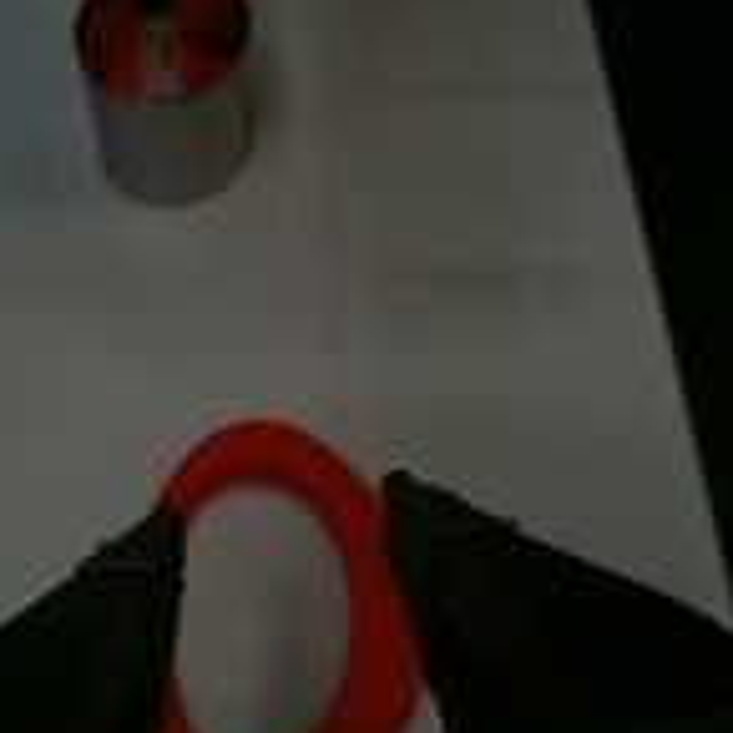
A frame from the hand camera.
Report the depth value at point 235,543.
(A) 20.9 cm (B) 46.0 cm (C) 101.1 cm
A
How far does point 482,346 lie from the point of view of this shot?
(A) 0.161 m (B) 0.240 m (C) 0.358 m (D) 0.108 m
B
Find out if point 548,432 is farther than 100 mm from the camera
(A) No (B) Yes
B
